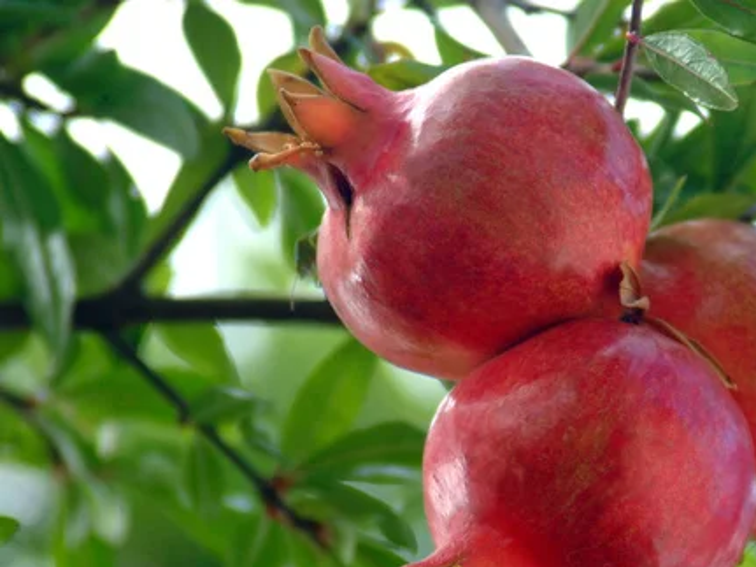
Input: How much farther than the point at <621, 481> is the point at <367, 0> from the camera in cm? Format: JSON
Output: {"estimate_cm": 24.4}
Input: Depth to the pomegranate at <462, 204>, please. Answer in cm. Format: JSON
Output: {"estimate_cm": 43.2}
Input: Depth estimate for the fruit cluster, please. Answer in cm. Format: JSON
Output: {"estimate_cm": 43.0}
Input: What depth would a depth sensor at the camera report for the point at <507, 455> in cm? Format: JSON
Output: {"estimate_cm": 42.4}
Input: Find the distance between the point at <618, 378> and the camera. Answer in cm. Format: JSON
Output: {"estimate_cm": 42.7}
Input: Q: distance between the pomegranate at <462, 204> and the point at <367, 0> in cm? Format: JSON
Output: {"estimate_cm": 25.3}
